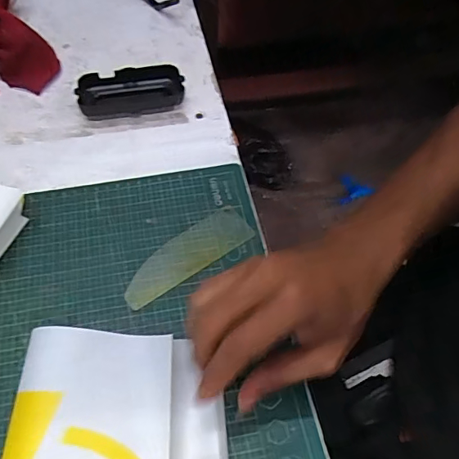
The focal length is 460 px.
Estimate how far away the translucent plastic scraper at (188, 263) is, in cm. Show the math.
Edges: (124, 297), (245, 219)
Physical size ≈ 12.3 cm
Size in the image = √((245 - 124)² + (297 - 219)²) = 144 px
Distance from the camera = focal length · physical size / size in the image = 460 · 12.3 / 144 = 39.3 cm
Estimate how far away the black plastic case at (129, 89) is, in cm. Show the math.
Edges: (77, 98), (184, 86)
Physical size ≈ 11.6 cm
Size in the image = √((184 - 77)² + (98 - 86)²) = 108 px
Distance from the camera = focal length · physical size / size in the image = 460 · 11.6 / 108 = 49.4 cm
